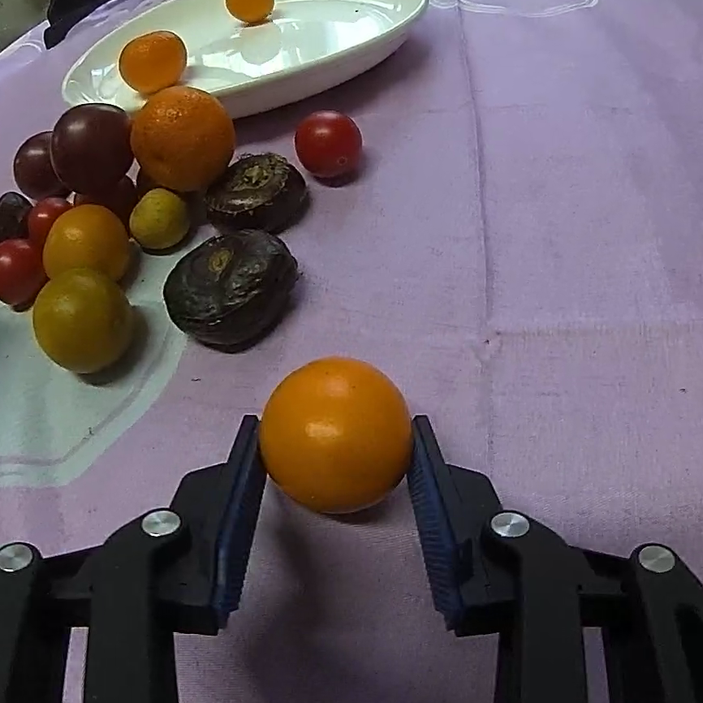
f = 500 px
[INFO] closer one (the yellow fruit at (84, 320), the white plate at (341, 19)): yellow fruit
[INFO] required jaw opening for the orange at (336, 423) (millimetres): 33
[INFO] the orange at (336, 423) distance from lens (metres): 0.101
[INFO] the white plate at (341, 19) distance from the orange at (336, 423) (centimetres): 32.5
